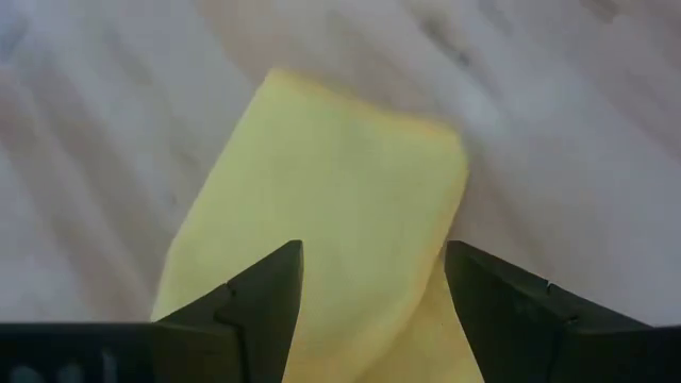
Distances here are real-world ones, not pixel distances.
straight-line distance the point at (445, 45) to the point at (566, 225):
8.8 cm
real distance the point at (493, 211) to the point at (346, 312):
7.6 cm
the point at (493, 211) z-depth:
14.3 cm
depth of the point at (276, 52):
17.1 cm
